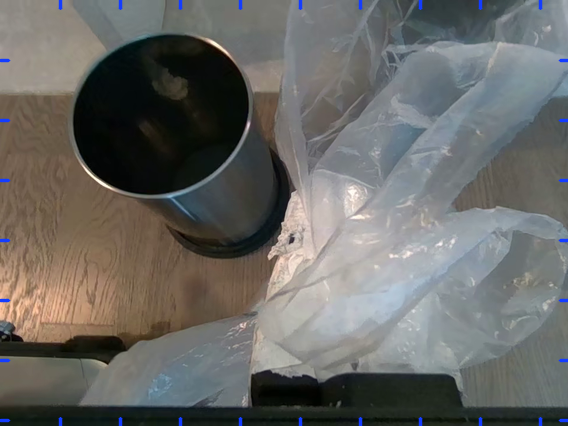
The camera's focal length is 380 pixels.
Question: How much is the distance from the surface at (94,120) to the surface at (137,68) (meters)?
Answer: around 0.080 metres

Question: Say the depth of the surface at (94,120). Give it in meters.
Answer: around 0.439 metres

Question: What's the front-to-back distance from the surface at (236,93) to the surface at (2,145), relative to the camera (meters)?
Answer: around 0.281 metres

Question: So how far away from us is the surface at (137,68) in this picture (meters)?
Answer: around 0.460 metres

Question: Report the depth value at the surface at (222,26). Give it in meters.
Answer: around 0.787 metres

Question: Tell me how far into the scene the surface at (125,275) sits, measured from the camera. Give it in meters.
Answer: around 0.664 metres

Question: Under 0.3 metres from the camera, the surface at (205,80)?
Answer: no

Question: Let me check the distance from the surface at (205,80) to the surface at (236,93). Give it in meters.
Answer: around 0.049 metres

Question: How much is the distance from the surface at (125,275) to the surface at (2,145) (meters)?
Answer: around 0.368 metres

